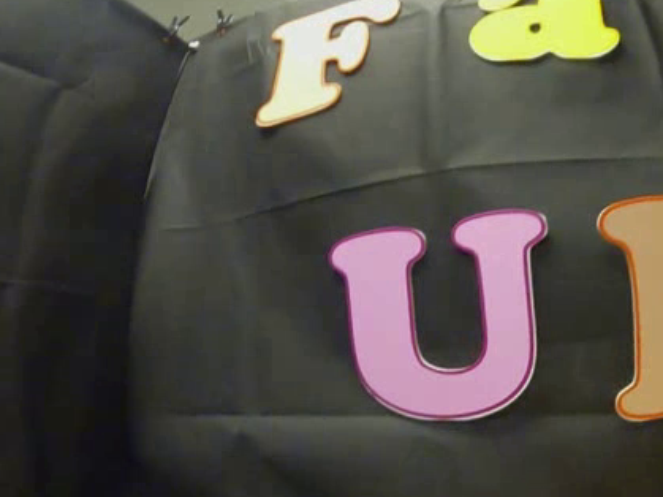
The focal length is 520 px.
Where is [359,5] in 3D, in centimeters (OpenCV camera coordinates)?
(1.3, -54.6, 88.1)

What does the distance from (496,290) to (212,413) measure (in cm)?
51.2

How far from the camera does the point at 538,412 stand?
0.542 metres

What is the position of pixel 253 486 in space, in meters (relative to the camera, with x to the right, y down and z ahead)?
(-0.149, 0.425, 0.731)

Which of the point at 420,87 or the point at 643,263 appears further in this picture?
the point at 420,87

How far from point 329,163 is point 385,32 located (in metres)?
0.302

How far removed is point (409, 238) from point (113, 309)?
1.710 feet

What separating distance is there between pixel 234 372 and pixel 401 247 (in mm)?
356

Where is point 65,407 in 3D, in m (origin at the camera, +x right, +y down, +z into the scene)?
(-0.431, 0.235, 0.671)

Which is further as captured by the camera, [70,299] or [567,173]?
[70,299]

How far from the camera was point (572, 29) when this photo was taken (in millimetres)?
655

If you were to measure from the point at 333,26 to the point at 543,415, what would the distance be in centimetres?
85.3

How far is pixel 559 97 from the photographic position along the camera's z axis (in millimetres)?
632

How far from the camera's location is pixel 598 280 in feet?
1.764

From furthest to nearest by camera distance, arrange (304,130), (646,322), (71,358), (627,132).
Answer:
1. (304,130)
2. (71,358)
3. (627,132)
4. (646,322)

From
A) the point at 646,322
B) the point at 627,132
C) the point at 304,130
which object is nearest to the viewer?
the point at 646,322

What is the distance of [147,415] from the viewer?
2.647 ft

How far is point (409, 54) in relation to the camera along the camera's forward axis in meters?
0.782

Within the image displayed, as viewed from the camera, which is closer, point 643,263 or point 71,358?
point 643,263

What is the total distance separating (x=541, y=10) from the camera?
0.690m

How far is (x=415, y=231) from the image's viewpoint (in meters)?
0.684

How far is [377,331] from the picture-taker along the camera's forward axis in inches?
26.88

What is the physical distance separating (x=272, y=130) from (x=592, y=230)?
1.879ft
